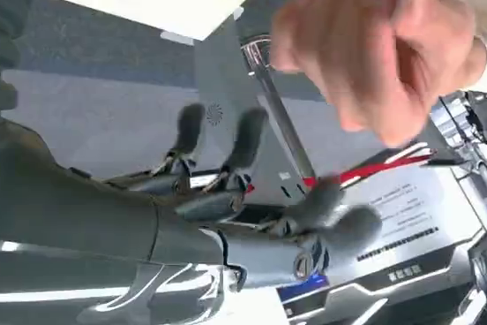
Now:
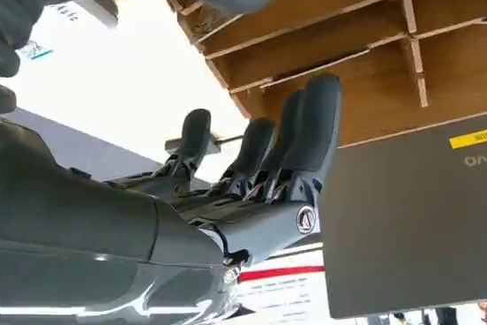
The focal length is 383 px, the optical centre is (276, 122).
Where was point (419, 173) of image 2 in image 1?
out of view
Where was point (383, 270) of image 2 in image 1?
out of view
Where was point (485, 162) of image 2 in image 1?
out of view
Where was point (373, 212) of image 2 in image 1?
out of view
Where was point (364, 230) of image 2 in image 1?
out of view
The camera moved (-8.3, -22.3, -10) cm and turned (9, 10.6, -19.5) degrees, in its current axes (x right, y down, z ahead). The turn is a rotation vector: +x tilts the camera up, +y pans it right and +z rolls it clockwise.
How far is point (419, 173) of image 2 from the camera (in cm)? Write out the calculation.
Same point in image 1: out of view, so can't triangulate
Depth ≈ 38.2 cm
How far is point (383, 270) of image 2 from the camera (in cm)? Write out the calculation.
Same point in image 1: out of view, so can't triangulate
Depth ≈ 34.1 cm
